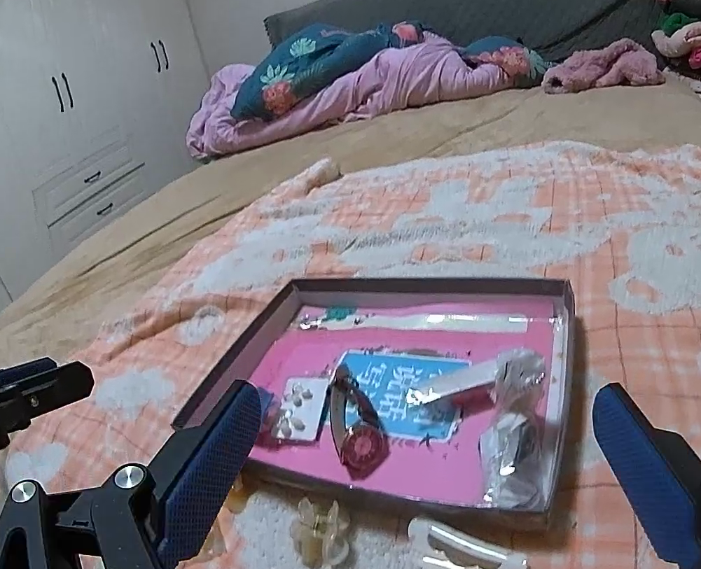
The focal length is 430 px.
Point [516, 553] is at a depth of 19.0 cm.
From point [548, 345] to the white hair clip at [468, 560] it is 20.5 cm.
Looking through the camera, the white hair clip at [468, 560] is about 20.0 cm away.
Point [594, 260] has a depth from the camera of 41.5 cm.
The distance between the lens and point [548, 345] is 34.0 cm.
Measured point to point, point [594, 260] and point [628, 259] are 3.9 cm apart.
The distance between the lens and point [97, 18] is 190.6 cm.
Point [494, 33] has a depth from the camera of 168.4 cm.
